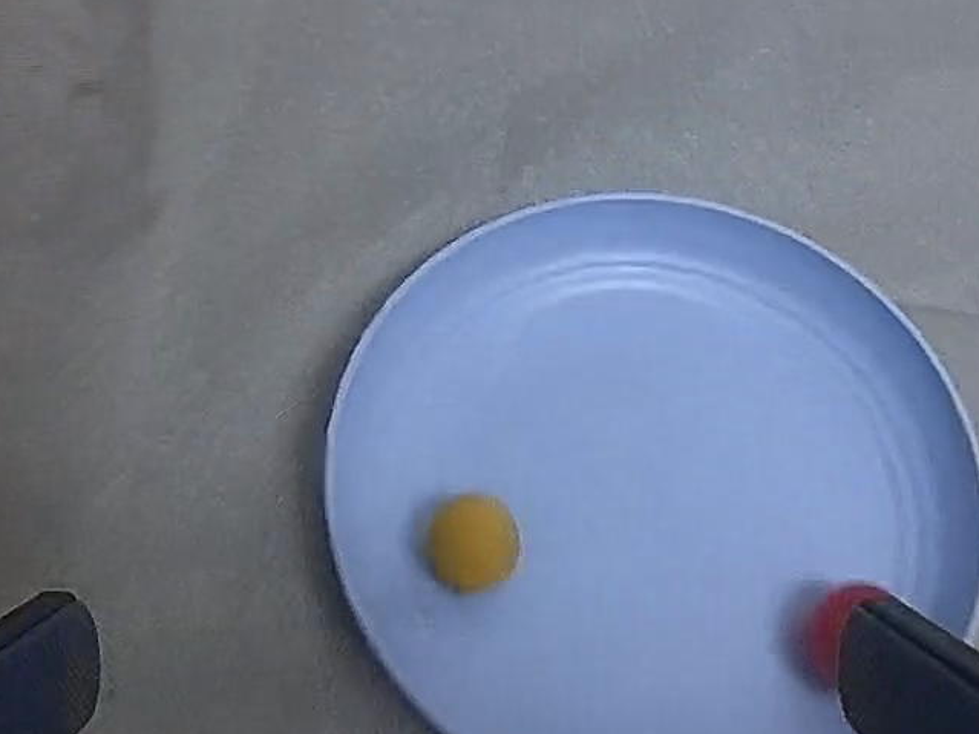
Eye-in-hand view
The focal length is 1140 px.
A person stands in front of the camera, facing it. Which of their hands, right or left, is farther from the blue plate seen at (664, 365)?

Right

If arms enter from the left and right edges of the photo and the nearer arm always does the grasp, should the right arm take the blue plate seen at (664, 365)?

Yes

